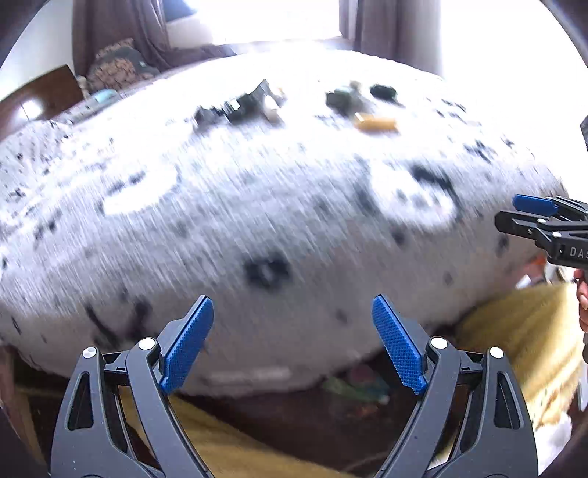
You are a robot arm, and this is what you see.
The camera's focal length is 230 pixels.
Between point column 278, row 349 and point column 178, row 110, the more distant from the lens is point column 178, row 110.
Looking through the camera, point column 329, row 195 is about 168 mm away.
From the camera's viewpoint, the closer of point column 309, row 78 and point column 272, row 188 is point column 272, row 188.
Measured from the camera, point column 299, row 344 is 153 mm away.
